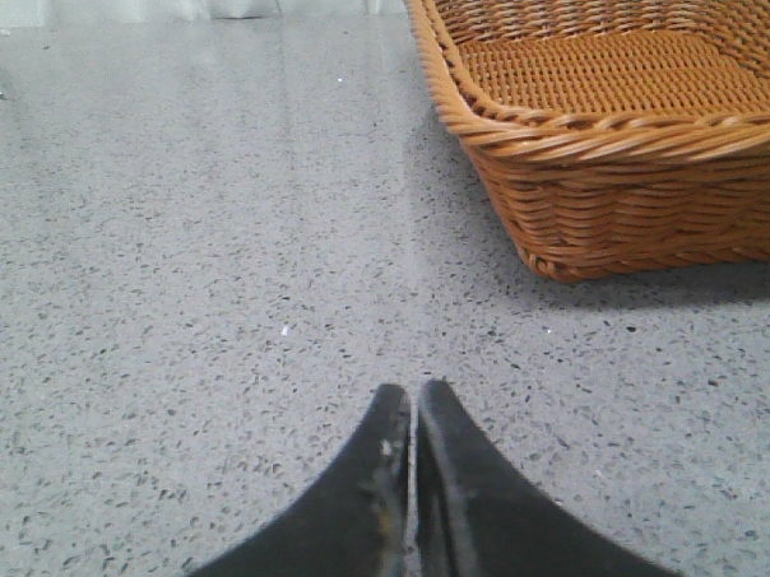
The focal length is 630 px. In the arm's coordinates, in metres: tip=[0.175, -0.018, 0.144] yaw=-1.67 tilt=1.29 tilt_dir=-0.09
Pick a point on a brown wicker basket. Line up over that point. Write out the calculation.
Brown wicker basket: pixel (638, 166)
Spot straight below the gripper: (405, 570)
Offset right in the picture ≈ 0.062 m
Offset up in the picture ≈ 0.083 m
Picture right, in the arm's axes = (cos(yaw), sin(yaw)) = (cos(-1.67), sin(-1.67)) = (-0.099, -0.995)
Picture up, in the arm's axes = (-sin(yaw), cos(yaw)) = (0.995, -0.099)
Move = offset right × picture right + offset up × picture up = 0.062 × (-0.099, -0.995) + 0.083 × (0.995, -0.099) = (0.076, -0.070) m
Target = tip + move = (0.175, -0.018) + (0.076, -0.070) = (0.251, -0.088) m
Distance to move = √(0.076² + (-0.070)²) = 0.103 m
Lined up before the move (within 0.02 m)? 0.103 ≥ 0.02, so no
